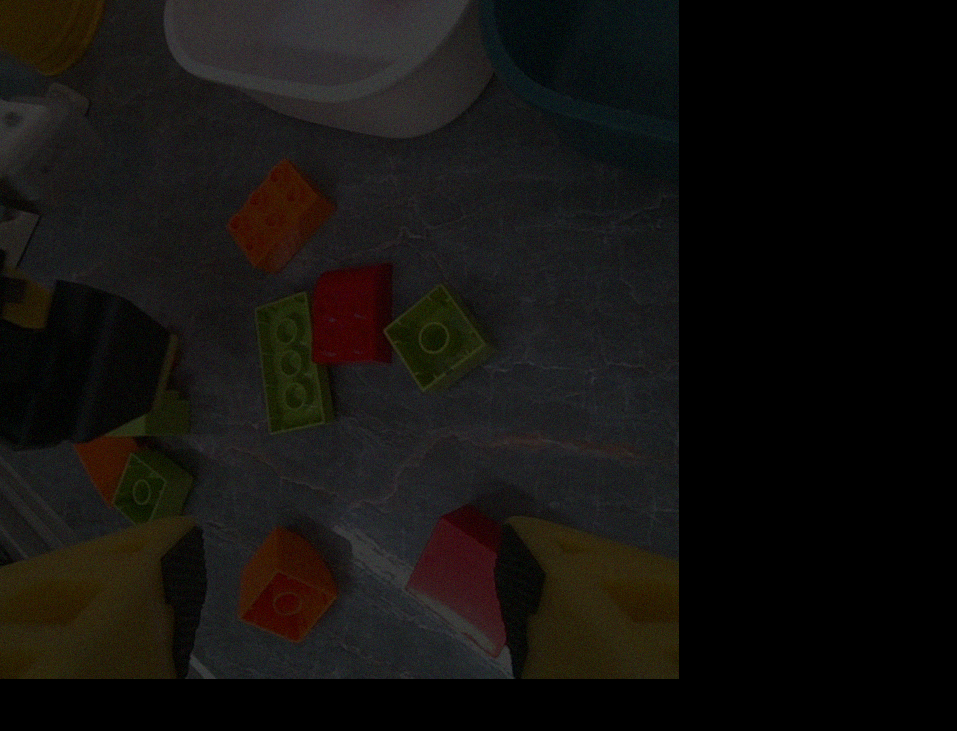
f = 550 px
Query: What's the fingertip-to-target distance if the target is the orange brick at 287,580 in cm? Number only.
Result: 16.6
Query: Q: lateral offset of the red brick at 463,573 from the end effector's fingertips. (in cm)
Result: 4.0 right
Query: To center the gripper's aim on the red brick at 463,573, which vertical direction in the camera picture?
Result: down
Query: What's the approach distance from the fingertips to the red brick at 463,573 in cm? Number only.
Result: 6.8
